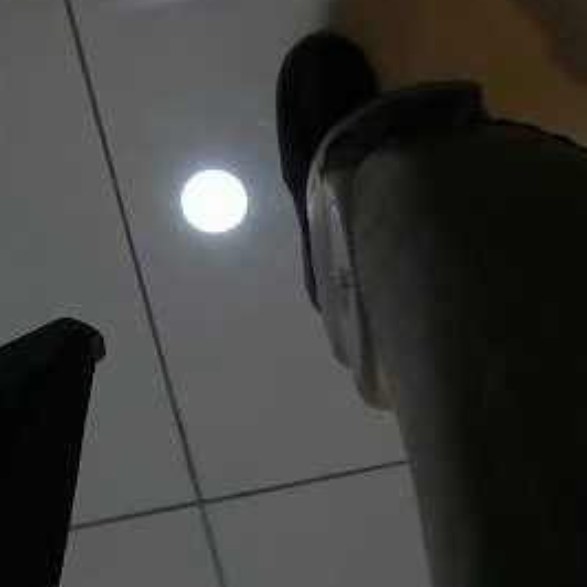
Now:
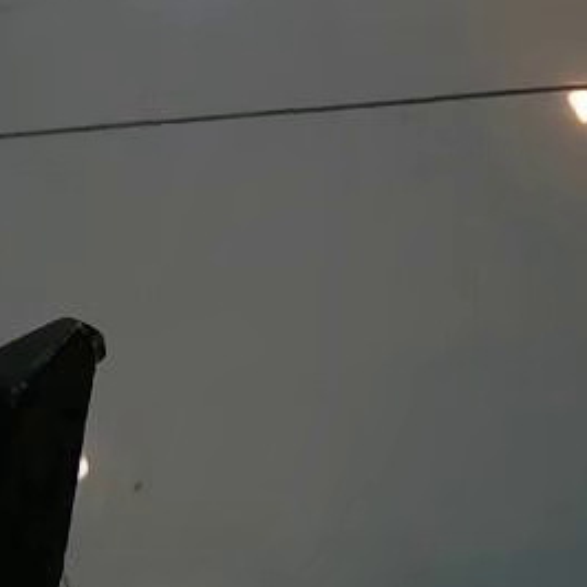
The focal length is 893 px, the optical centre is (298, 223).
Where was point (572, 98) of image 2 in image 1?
out of view
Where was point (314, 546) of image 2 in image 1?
out of view
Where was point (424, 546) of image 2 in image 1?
out of view
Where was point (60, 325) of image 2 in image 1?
on the gripper
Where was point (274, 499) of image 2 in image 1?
out of view
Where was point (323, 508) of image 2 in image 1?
out of view
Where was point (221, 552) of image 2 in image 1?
out of view
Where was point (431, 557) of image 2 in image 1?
out of view
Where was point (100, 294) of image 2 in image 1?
out of view
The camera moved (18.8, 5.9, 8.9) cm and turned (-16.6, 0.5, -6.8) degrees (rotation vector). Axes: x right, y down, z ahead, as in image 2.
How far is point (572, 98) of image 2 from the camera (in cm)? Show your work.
Match in image 1: out of view, so can't triangulate
Depth ≈ 60.7 cm
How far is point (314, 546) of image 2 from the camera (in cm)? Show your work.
Match in image 1: out of view, so can't triangulate
Depth ≈ 86.1 cm
